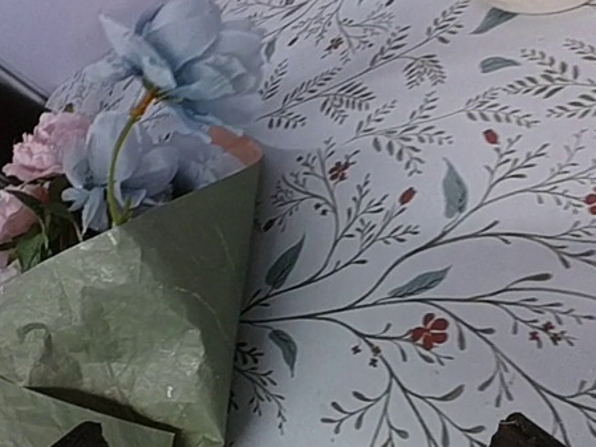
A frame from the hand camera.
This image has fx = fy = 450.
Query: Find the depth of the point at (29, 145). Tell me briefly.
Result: The depth of the point at (29, 145) is 224 millimetres.
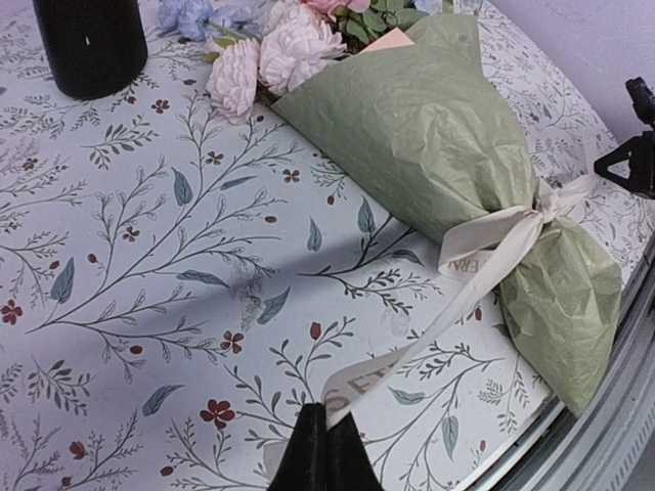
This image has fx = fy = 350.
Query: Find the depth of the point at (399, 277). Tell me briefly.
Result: The depth of the point at (399, 277) is 253 millimetres.
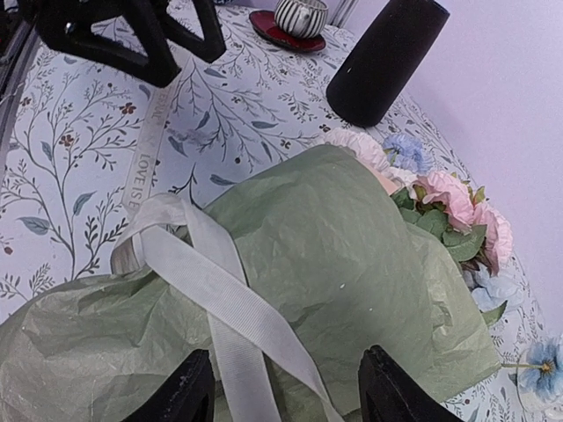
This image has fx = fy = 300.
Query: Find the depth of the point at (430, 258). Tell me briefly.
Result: The depth of the point at (430, 258) is 191 millimetres.
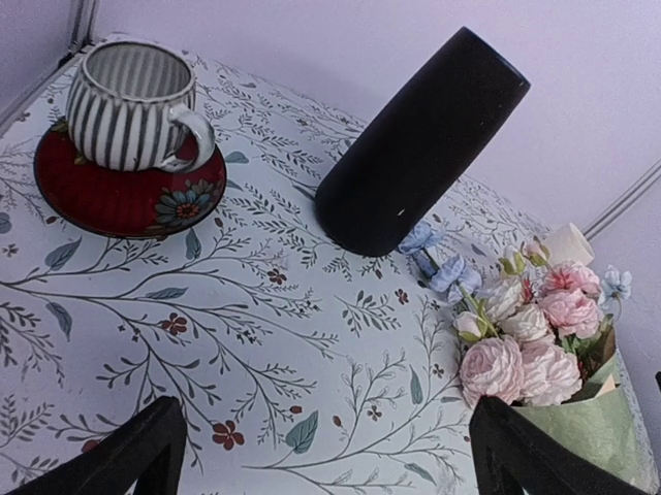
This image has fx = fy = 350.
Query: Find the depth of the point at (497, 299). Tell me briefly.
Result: The depth of the point at (497, 299) is 339 millimetres.
